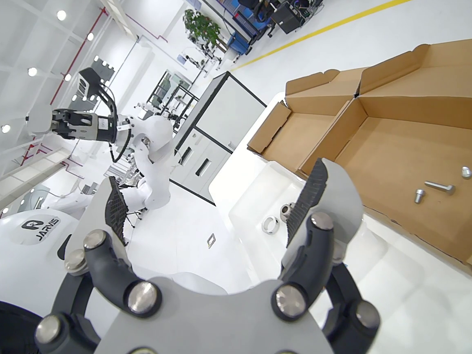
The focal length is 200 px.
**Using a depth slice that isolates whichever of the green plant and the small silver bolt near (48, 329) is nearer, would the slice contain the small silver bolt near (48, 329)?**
yes

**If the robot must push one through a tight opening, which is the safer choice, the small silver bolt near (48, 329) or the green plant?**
the small silver bolt

